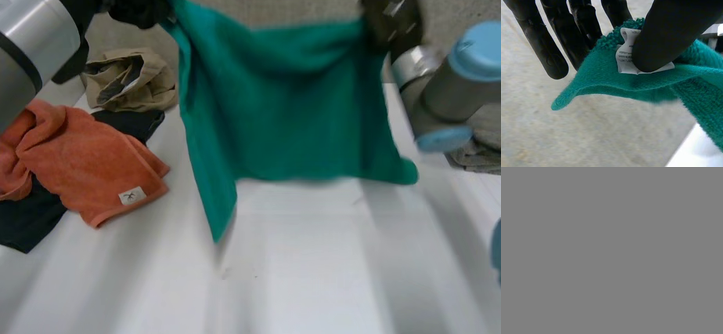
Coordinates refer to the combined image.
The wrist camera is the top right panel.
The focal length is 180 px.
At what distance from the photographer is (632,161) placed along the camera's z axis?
0.690 meters

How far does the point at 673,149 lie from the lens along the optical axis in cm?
76.0

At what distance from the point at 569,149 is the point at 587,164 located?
0.079 meters

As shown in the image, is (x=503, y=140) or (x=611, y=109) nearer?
(x=503, y=140)

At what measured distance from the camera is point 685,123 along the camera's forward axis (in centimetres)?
81.2

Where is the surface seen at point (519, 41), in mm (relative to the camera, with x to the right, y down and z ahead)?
(-349, -156, 648)

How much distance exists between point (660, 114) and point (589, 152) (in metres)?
0.337

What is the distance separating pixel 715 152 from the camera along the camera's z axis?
23.84 inches

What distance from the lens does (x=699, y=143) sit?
69.6 centimetres

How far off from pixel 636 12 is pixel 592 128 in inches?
23.61

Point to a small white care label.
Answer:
[629,56]

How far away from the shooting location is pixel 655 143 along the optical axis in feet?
2.425

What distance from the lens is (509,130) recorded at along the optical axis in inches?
22.59

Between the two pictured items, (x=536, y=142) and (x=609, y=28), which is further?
(x=609, y=28)

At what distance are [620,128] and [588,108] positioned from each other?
5.77 inches

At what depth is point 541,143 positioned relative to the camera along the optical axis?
1.957 feet

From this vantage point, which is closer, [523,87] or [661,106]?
[523,87]

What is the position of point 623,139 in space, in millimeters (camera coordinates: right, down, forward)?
(45, 215, 699)
